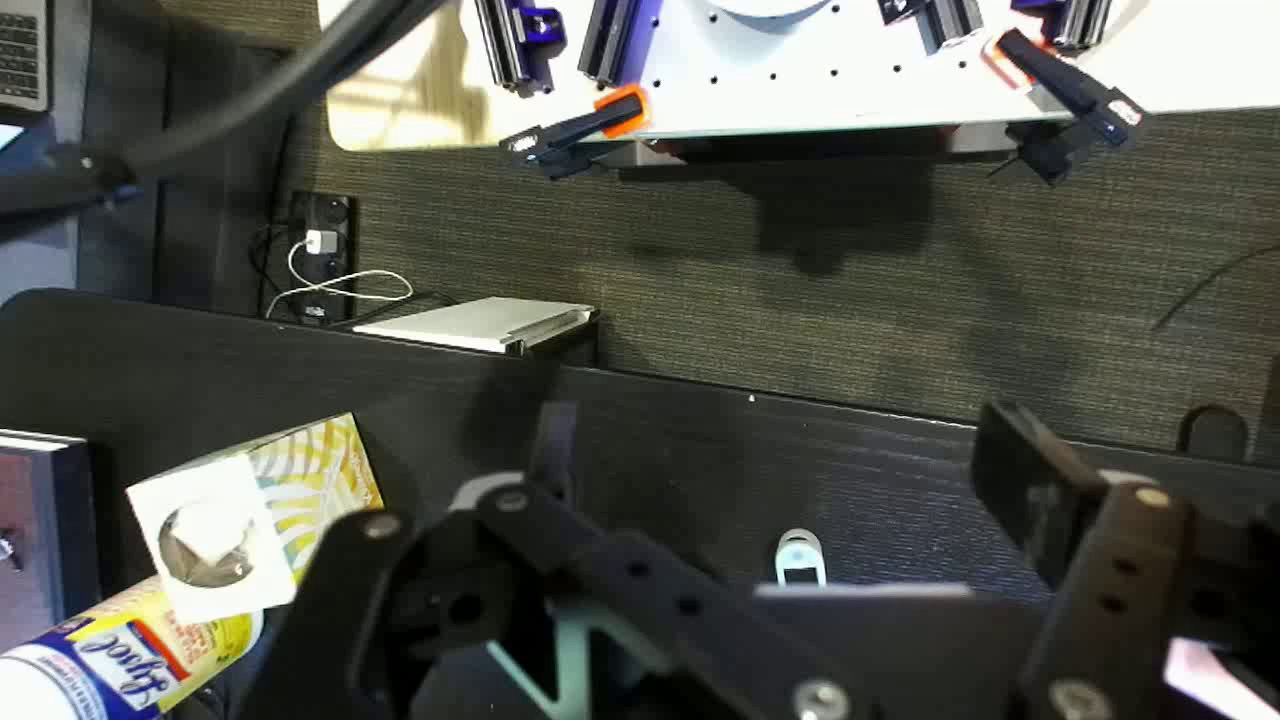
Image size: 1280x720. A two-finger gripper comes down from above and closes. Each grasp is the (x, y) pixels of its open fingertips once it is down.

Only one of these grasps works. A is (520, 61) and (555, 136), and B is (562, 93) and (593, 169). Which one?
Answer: B

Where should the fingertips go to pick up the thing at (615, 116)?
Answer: [[575, 104], [592, 153]]

